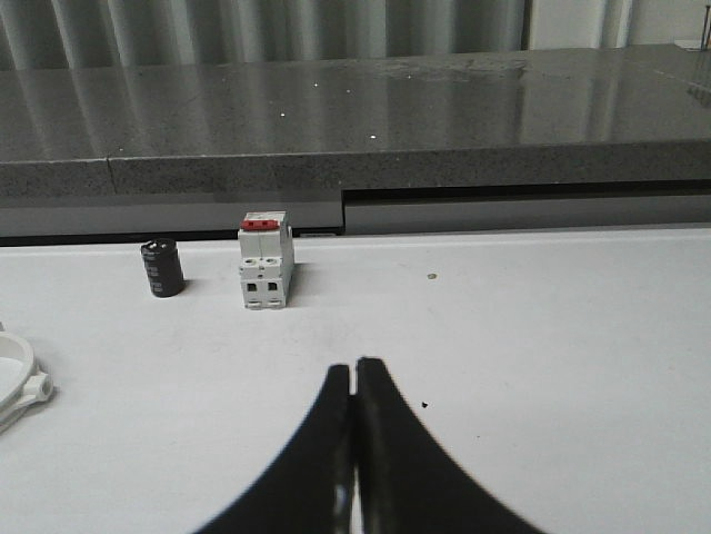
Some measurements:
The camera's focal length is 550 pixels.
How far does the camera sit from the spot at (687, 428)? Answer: Relative to the camera, the spot at (687, 428) sits at a depth of 33.3 centimeters.
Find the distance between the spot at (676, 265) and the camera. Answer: From the look of it, the spot at (676, 265) is 50.4 centimeters from the camera.
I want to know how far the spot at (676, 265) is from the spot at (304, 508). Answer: The distance of the spot at (676, 265) from the spot at (304, 508) is about 53.3 centimeters.
